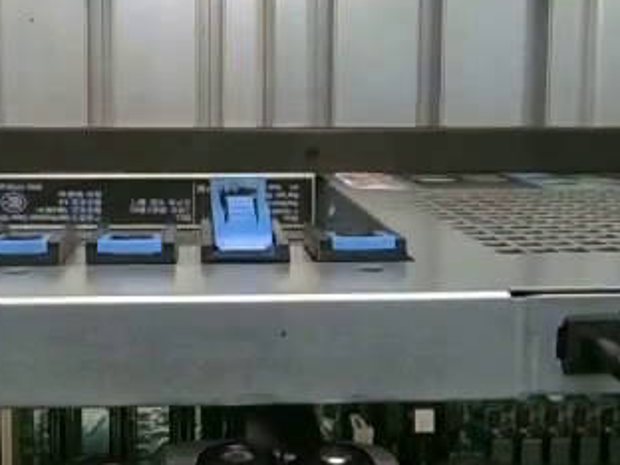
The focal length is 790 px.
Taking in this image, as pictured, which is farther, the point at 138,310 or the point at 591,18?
the point at 591,18

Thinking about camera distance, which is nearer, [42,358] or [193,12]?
[42,358]

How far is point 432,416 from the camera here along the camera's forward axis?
270mm

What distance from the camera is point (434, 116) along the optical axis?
28.9 centimetres

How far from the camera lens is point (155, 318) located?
0.378ft

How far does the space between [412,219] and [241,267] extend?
0.06m

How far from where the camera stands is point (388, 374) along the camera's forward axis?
122mm

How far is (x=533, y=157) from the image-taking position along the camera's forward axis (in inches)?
11.01

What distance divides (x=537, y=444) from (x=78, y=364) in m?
0.21

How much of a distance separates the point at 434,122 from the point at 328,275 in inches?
6.71

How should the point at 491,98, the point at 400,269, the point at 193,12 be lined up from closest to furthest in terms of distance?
1. the point at 400,269
2. the point at 193,12
3. the point at 491,98

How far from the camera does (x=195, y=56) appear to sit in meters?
0.27

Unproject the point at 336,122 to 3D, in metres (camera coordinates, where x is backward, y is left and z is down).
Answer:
(-0.283, -0.009, -0.040)

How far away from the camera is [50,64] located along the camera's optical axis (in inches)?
10.46

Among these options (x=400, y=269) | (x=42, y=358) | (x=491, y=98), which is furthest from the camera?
(x=491, y=98)

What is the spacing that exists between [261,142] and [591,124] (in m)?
0.12

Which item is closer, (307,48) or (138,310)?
(138,310)

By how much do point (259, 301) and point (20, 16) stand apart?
19.2 cm

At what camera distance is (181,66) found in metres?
0.27

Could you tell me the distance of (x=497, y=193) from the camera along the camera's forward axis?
9.03 inches

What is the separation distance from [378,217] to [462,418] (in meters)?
0.13

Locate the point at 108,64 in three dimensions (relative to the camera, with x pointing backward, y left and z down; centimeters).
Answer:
(-27.0, 7.2, -6.0)

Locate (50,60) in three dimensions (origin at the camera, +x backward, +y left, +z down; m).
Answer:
(-0.265, 0.092, -0.061)
